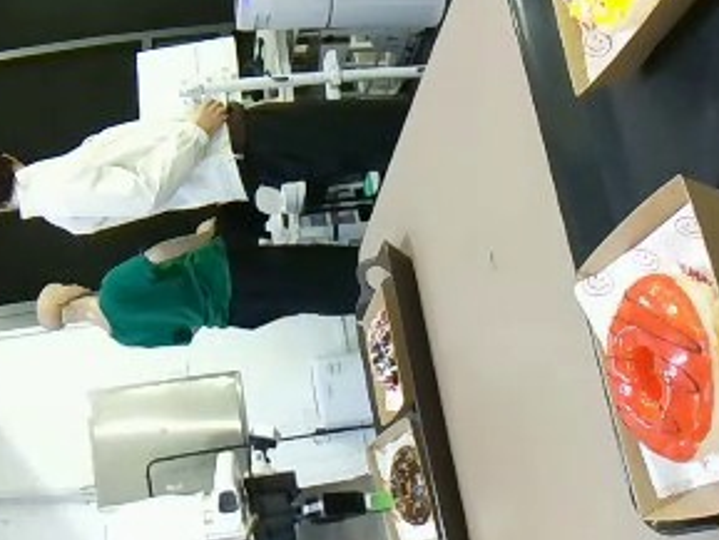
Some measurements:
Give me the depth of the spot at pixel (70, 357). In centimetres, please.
465.6
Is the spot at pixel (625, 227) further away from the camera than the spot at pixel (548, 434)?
No
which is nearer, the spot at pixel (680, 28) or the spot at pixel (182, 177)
spot at pixel (680, 28)
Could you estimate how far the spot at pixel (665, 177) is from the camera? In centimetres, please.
44.8
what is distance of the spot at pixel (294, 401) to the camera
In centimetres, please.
470.6
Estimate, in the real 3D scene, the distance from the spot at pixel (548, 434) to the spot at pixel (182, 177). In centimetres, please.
201.8
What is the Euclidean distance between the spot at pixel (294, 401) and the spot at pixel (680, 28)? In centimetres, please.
439.3
